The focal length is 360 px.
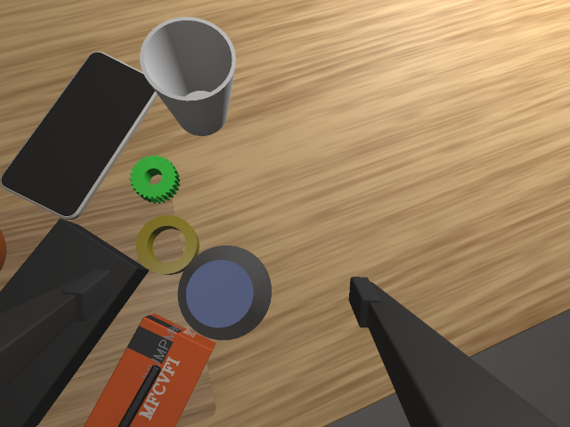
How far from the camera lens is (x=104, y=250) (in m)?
0.282

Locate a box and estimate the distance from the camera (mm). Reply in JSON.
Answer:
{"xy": [169, 385], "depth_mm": 267}

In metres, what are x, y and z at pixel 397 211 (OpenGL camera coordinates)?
(0.112, 0.002, -0.356)

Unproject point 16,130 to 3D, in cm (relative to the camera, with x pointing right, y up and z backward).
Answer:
(-24.7, 7.7, -32.9)

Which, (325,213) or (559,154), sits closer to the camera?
(325,213)

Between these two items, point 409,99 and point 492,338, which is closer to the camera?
point 492,338

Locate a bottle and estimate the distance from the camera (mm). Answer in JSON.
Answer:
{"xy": [224, 293], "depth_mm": 162}

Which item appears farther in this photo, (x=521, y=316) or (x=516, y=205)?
(x=516, y=205)

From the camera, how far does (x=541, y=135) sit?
1.287 ft

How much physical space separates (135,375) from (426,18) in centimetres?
45.8

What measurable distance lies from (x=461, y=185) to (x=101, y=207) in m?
0.352

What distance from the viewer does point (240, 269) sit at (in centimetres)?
16.5

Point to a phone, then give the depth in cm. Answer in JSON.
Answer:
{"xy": [80, 136], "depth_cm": 32.6}

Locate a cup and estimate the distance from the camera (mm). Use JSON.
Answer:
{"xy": [191, 71], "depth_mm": 326}

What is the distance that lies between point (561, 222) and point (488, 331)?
14.3cm

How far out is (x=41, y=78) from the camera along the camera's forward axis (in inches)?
13.46

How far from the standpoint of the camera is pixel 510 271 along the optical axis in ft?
1.170

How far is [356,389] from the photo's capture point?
318 mm

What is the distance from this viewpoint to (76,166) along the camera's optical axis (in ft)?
1.051

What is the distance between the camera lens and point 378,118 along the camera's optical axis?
374mm

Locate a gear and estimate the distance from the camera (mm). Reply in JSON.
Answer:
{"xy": [150, 171], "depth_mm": 322}

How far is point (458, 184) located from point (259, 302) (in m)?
0.271
